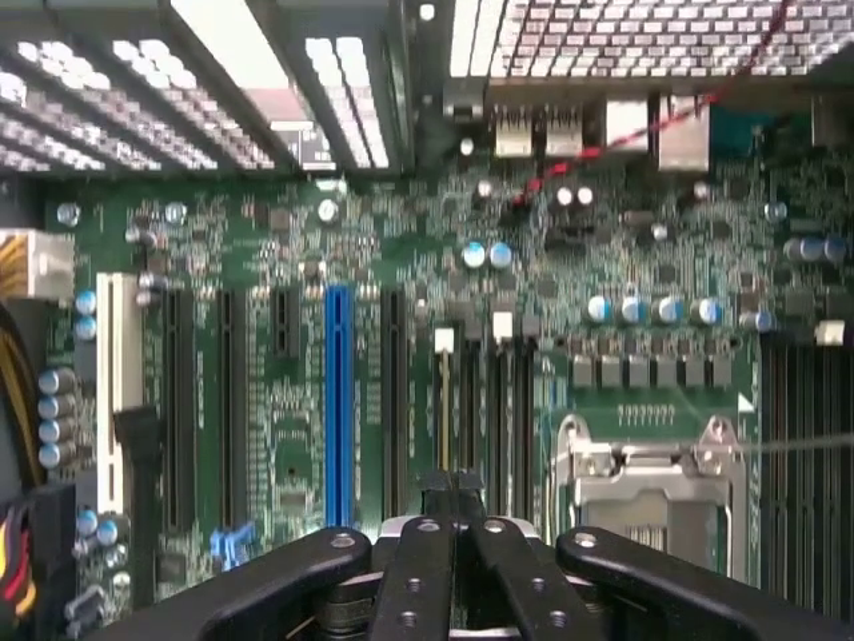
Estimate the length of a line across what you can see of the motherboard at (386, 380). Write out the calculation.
Real span ≈ 26.9 cm
Endpoints: (55, 398), (759, 360)
Span in the image = √((759 - 55)² + (398 - 360)²) = 705 px
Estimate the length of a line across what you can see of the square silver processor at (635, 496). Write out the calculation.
Real span ≈ 6.8 cm
Endpoints: (570, 496), (746, 498)
Span in the image = √((746 - 570)² + (498 - 496)²) = 176 px
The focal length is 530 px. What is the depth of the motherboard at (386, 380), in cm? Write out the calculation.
Distance from the camera = focal length · real span / span in the image = 530 · 26.9 / 705 = 20.2 cm
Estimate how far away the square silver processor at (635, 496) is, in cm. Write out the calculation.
Distance from the camera = focal length · real span / span in the image = 530 · 6.8 / 176 = 20.5 cm
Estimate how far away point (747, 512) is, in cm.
19.8
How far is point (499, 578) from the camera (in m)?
0.089
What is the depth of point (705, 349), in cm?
19.9
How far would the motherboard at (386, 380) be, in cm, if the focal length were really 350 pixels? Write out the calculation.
Distance from the camera = focal length · real span / span in the image = 350 · 26.9 / 705 = 13.4 cm
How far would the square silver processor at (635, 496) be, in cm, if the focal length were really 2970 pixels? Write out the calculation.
Distance from the camera = focal length · real span / span in the image = 2970 · 6.8 / 176 = 114.8 cm
